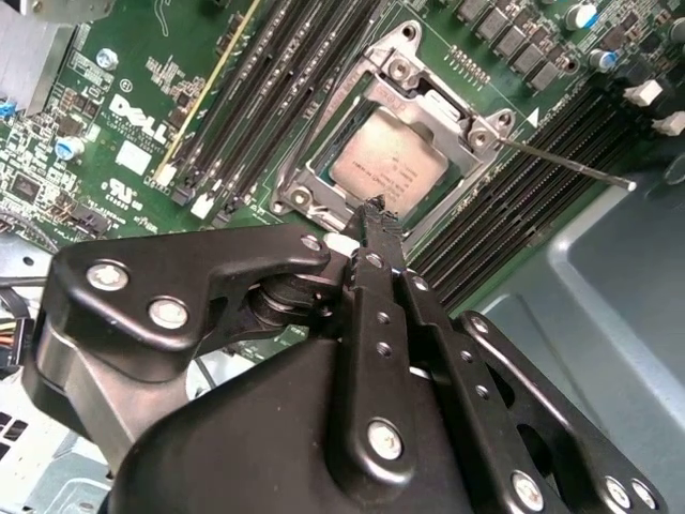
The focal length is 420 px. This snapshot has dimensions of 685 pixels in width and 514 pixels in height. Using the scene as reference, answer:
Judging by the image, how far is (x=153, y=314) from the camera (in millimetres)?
67

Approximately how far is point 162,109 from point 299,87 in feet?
0.200

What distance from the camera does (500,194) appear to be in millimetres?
201

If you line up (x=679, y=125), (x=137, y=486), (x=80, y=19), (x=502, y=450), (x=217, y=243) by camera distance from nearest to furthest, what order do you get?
(x=137, y=486) < (x=502, y=450) < (x=217, y=243) < (x=80, y=19) < (x=679, y=125)

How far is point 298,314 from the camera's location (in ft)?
0.370

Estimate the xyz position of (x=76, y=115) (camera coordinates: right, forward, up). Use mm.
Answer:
(-117, 184, 62)

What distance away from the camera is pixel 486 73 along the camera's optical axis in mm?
176

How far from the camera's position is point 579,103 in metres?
0.178

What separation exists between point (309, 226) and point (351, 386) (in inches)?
5.75

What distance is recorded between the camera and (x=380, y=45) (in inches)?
6.66

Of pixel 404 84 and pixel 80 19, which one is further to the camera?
pixel 404 84

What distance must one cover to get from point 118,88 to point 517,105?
0.562ft

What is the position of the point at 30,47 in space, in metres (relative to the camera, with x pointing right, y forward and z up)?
(-0.120, 0.161, 0.080)

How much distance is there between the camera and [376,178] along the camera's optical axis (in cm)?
19.0

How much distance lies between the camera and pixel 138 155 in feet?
0.634

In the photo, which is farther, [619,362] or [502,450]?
[619,362]

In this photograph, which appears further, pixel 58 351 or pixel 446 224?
pixel 446 224

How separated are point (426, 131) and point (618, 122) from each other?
0.085m

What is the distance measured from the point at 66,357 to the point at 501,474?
0.236 feet

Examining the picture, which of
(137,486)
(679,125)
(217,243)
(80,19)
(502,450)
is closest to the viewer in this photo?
(137,486)

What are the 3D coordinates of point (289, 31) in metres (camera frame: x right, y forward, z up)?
(-0.020, 0.166, 0.088)

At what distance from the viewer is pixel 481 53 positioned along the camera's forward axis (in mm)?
172
